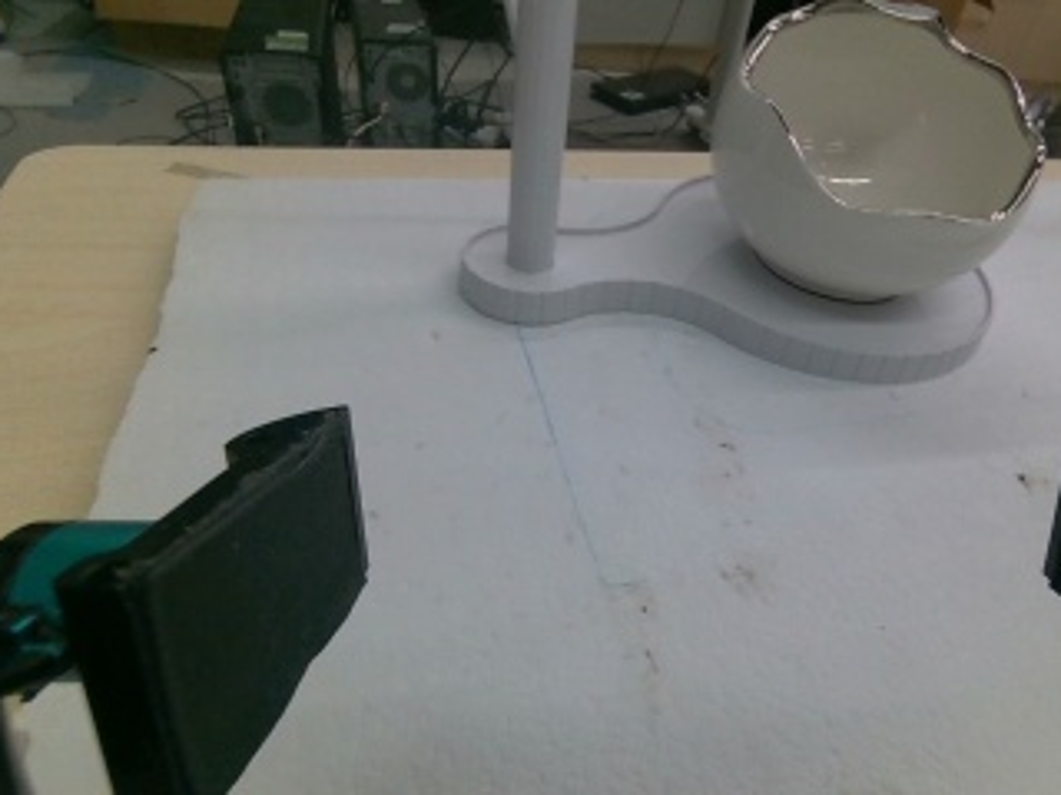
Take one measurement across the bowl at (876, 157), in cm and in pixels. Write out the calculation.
Real size ≈ 12.7 cm
Edge pixels: (727, 78), (1009, 231)
Size in pixels = √((1009 - 727)² + (231 - 78)²) = 321 px
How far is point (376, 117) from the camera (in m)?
1.54
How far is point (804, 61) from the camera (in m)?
0.32
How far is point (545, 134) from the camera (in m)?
0.27
